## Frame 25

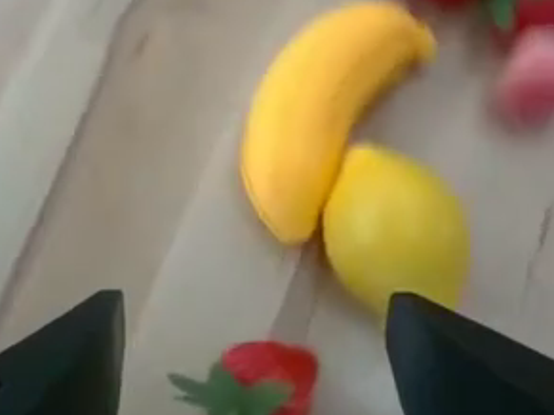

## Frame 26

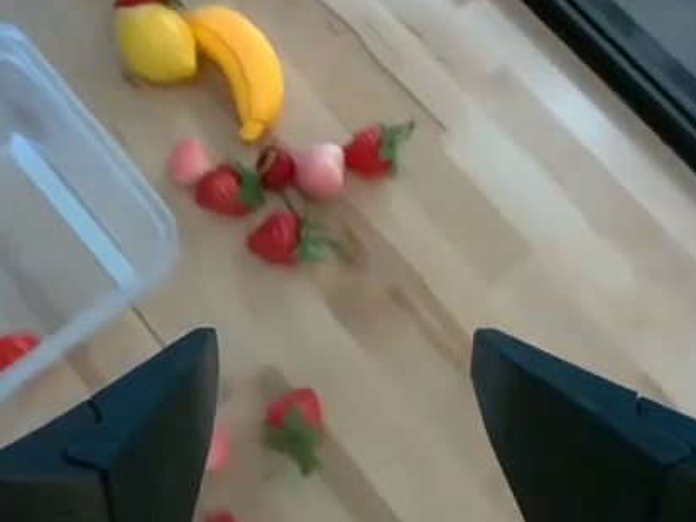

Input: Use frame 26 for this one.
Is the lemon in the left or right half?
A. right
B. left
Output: B.
